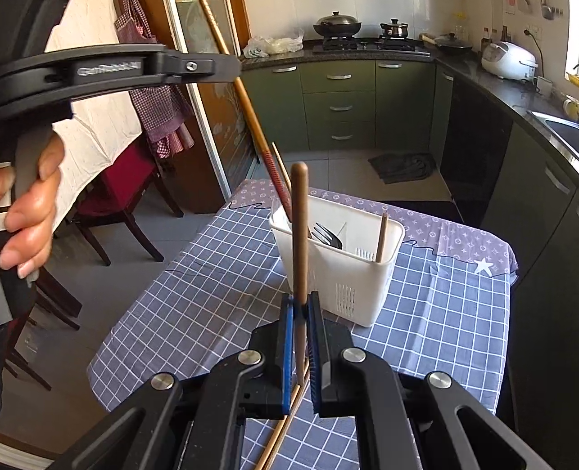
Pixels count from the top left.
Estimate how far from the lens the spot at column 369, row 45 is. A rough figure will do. Somewhere near 145 cm.
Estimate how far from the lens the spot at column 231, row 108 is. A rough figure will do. Somewhere near 155 cm.
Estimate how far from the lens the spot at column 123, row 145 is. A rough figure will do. Somewhere near 104 cm.
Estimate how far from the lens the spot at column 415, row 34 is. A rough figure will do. Somewhere near 153 cm.
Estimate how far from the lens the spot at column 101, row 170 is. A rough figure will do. Somewhere near 93 cm.
